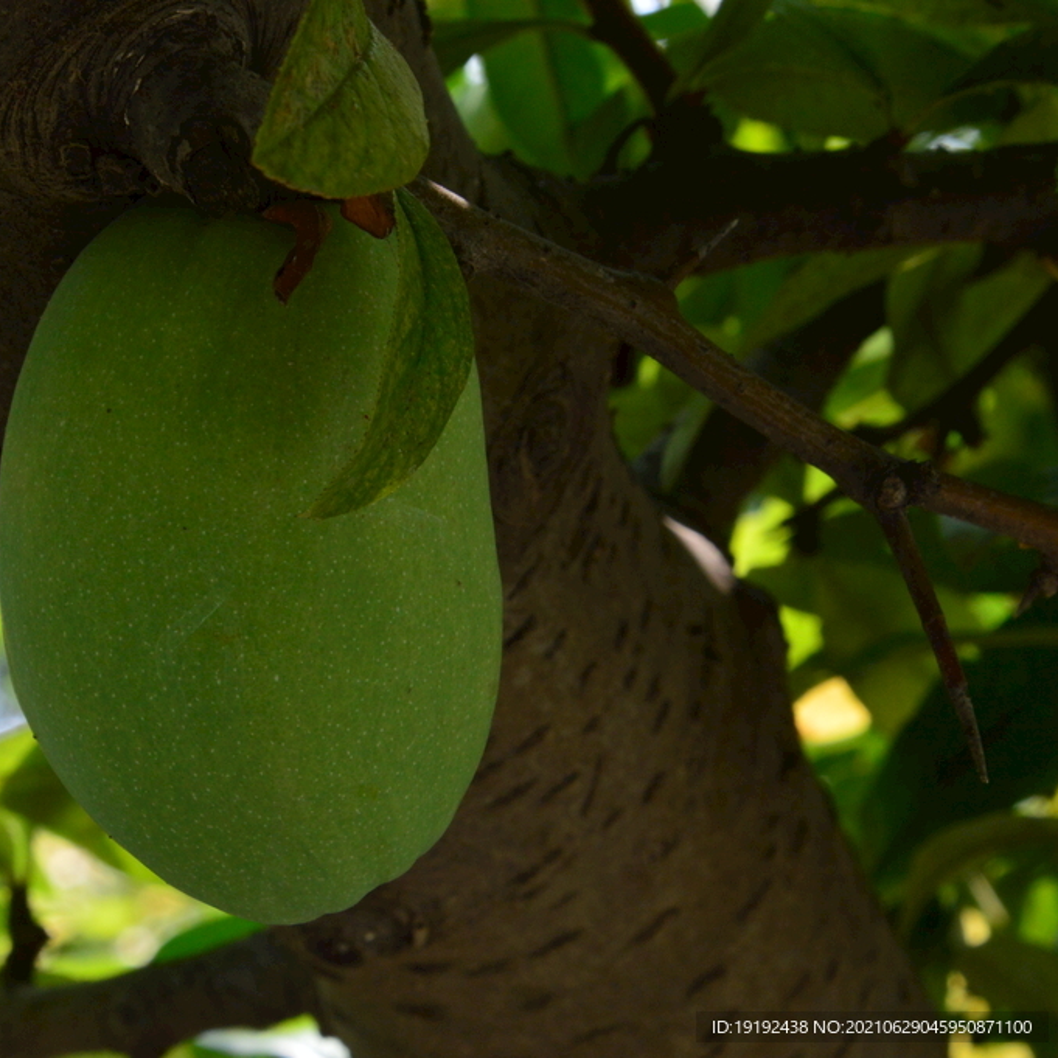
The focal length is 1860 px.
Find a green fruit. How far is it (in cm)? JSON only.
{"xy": [227, 583], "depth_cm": 30.6}
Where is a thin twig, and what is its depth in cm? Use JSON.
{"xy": [929, 617], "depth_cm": 32.1}
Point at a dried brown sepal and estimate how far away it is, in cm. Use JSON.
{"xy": [303, 246], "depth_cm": 30.8}
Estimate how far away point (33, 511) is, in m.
0.323
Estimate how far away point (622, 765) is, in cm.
44.5
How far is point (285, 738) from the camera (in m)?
0.310
